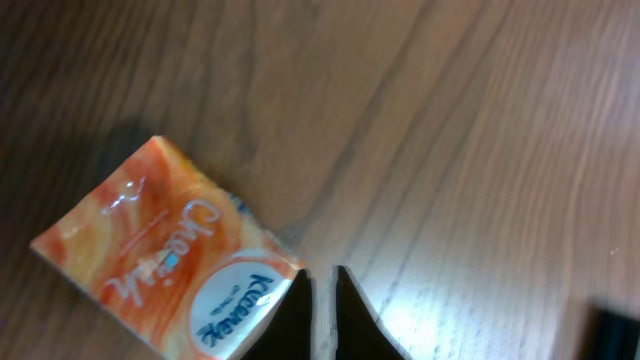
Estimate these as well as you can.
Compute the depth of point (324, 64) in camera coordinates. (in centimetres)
15.6
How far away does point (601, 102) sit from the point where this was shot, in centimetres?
19.1
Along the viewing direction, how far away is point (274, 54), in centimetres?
15.1
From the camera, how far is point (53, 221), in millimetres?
126
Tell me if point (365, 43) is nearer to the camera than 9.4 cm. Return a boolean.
false
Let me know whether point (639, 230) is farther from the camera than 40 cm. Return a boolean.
false
